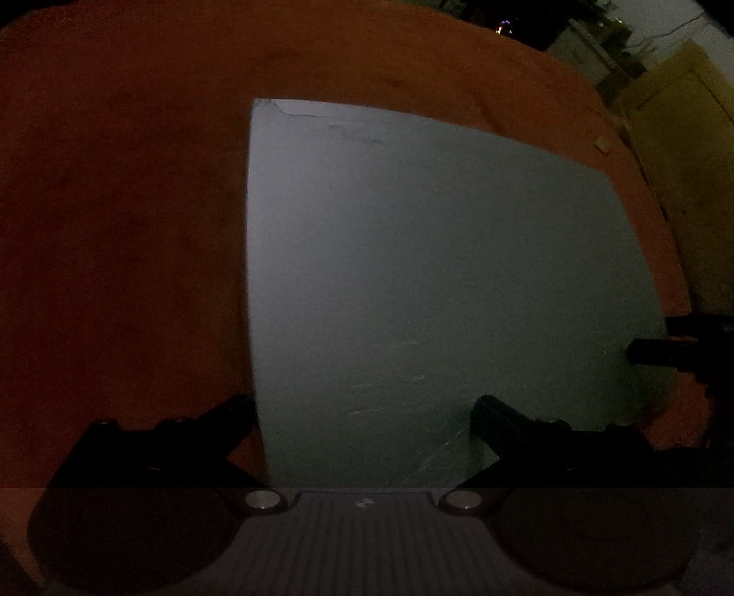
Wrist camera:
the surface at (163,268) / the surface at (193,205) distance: 2.6 inches
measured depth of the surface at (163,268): 9.7 inches
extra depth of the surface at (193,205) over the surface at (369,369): 5.2 inches
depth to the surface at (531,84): 22.8 inches
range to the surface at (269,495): 2.3 inches
